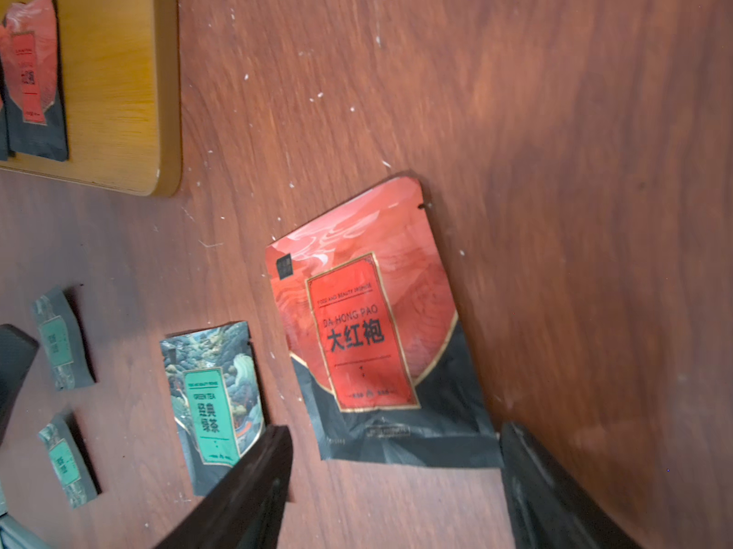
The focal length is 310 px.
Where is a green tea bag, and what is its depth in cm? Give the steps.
Location: (54, 316)
Edges: (48, 292), (75, 387)
Size in the image = √((75 − 48)² + (387 − 292)²) = 99 px
Physical size ≈ 7.7 cm
Distance from the camera = focal length × physical size / size in the image = 310 × 7.7 / 99 = 24.1 cm
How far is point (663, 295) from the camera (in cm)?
7.6
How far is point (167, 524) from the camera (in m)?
0.220
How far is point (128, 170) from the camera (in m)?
0.158
